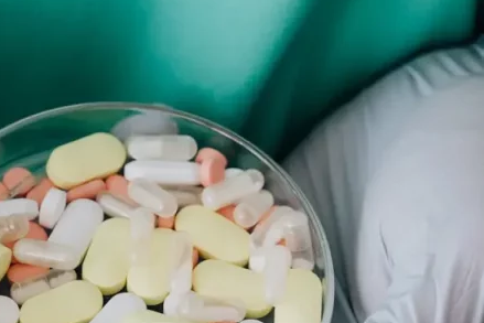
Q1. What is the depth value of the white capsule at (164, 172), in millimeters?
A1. The depth is 361mm.

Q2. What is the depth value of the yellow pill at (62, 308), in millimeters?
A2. The depth is 340mm.

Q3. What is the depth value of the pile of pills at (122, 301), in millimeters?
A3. The depth is 343mm.

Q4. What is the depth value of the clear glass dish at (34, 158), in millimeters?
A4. The depth is 375mm.

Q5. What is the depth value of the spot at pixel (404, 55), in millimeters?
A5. The depth is 375mm.

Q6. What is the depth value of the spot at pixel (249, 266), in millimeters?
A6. The depth is 354mm.

